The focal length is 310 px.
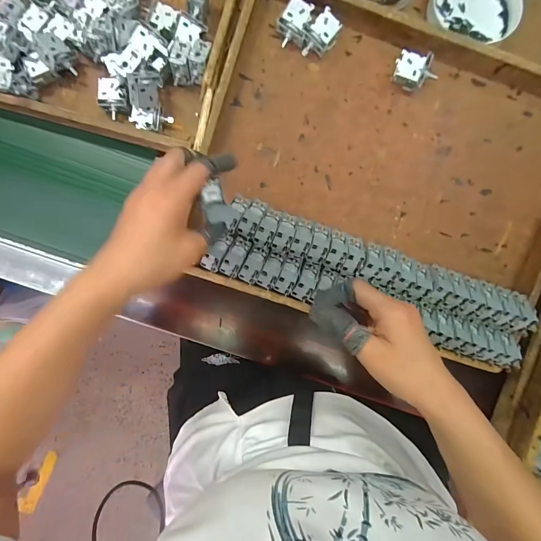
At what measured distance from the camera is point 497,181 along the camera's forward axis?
17.05 inches

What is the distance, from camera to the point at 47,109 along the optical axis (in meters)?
0.41

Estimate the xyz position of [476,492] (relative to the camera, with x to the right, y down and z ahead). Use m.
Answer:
(0.179, 0.192, 0.267)

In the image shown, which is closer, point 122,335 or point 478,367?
point 478,367

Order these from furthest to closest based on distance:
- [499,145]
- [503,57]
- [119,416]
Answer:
[119,416]
[499,145]
[503,57]

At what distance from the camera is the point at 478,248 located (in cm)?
44.8

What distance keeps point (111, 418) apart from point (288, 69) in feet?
4.04

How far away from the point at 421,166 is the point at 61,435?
137.3 cm

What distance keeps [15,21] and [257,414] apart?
60.8cm

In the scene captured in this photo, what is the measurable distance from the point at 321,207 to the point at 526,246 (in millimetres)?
301

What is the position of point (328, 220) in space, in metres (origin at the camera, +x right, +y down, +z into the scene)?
(0.084, -0.073, 0.450)

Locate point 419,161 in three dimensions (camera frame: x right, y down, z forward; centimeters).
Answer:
(21.0, -15.4, 43.3)

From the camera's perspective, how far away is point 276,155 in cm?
43.3

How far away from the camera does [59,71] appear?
1.389 ft

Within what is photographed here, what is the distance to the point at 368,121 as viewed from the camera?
1.390 ft

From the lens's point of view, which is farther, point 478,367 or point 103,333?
point 103,333

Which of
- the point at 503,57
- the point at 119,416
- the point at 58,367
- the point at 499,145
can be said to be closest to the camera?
the point at 58,367

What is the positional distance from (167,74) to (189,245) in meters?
0.31

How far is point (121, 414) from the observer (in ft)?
3.71

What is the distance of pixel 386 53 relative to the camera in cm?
41.0

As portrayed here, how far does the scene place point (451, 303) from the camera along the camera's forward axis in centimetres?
40.9

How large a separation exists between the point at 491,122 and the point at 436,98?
8.3 cm

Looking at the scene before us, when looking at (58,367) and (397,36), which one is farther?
(397,36)
